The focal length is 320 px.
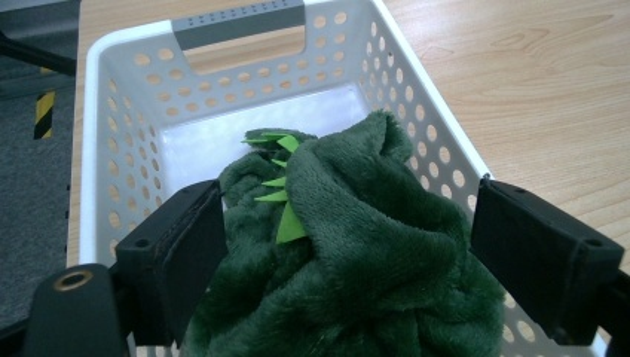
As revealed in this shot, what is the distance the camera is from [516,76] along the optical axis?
267 mm

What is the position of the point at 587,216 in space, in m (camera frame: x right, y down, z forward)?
(0.180, 0.025, 0.211)

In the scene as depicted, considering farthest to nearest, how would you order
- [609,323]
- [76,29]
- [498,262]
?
[76,29]
[498,262]
[609,323]

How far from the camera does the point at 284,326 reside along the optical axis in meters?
0.108

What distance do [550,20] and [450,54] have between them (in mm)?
112

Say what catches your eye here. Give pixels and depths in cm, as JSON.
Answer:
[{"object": "dark green plush toy", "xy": [349, 246], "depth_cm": 10.5}]

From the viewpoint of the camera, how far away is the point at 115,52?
0.596 ft

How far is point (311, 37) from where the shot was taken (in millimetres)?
214

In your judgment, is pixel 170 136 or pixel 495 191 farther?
pixel 170 136

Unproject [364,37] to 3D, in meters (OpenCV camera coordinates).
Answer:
(0.033, -0.095, 0.217)

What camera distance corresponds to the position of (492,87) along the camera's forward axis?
262mm

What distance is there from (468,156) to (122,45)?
19.4cm

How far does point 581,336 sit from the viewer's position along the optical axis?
6.8cm

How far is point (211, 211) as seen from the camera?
8.7cm

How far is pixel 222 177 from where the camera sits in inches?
7.44

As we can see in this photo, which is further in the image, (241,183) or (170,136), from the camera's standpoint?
(170,136)

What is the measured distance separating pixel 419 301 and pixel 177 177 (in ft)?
0.574
